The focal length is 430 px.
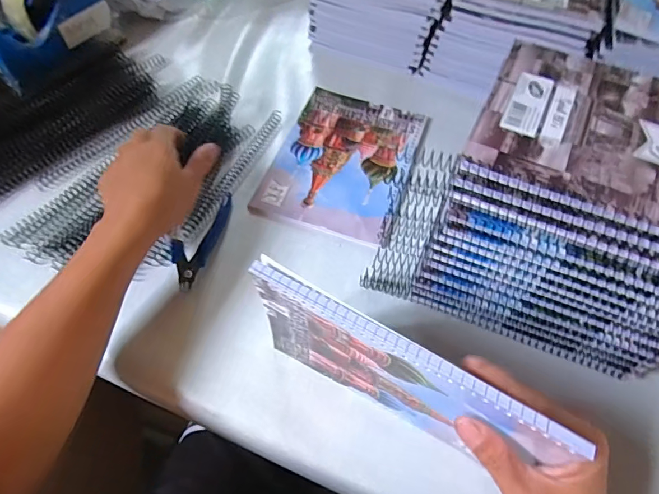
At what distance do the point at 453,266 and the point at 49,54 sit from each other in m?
0.537

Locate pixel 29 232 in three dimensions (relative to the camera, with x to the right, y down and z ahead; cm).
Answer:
(-30.1, -1.5, 43.2)

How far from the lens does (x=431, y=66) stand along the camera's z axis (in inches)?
21.40

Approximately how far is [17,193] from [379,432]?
0.445 metres

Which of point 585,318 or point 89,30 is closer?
point 585,318

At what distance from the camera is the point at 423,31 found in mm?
515

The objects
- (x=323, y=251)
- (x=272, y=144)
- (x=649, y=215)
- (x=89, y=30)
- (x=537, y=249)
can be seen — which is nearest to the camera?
(x=649, y=215)

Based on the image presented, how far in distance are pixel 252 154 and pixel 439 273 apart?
25.3 centimetres

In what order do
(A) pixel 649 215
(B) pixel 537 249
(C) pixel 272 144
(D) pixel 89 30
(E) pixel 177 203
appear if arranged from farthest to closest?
1. (D) pixel 89 30
2. (C) pixel 272 144
3. (E) pixel 177 203
4. (B) pixel 537 249
5. (A) pixel 649 215

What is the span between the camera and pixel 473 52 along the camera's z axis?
502 mm

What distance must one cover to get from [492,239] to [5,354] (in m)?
0.338

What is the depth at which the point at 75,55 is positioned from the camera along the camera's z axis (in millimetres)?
539

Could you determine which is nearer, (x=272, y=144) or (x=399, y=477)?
(x=399, y=477)

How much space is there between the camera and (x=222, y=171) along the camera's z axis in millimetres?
474

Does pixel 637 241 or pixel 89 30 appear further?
pixel 89 30

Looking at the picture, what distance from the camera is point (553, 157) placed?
0.279 m

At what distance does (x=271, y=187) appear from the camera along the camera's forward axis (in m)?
0.460

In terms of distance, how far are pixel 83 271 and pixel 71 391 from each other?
85 mm

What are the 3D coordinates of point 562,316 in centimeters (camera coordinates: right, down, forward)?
(18.4, 5.4, 33.8)

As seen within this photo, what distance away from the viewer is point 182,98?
1.725ft

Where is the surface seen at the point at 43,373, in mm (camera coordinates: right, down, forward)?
(-190, 84, 285)

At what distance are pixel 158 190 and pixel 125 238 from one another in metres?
0.050

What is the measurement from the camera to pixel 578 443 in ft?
0.674
